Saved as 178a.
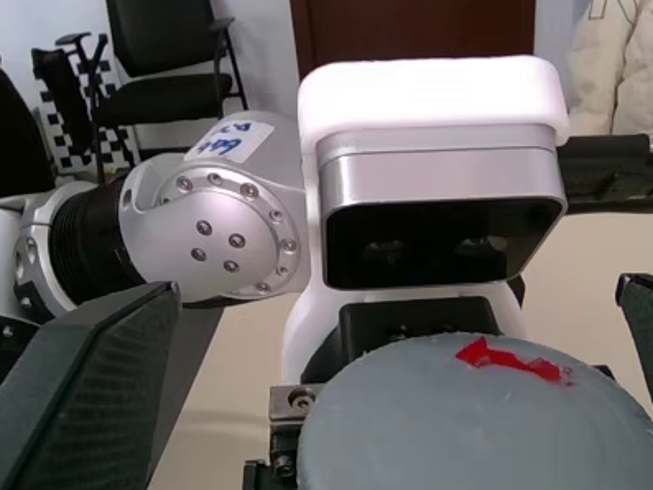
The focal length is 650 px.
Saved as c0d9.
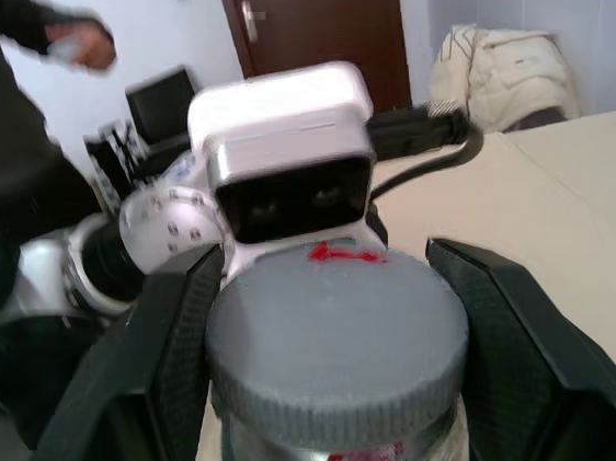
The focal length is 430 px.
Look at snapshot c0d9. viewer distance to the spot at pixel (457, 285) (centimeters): 8.9
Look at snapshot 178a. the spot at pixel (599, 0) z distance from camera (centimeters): 123.5
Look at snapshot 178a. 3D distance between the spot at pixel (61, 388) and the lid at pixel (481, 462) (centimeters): 4.6
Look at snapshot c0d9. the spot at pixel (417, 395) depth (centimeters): 6.3
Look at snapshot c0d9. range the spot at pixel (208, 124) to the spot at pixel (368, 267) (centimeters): 5.3
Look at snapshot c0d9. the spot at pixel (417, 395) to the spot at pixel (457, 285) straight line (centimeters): 3.3
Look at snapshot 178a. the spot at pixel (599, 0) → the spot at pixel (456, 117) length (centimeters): 132.6
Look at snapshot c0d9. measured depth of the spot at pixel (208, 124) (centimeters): 10.4
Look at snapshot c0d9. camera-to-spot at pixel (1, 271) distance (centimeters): 25.9
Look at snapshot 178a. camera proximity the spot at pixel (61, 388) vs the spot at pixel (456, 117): spot at pixel (61, 388)
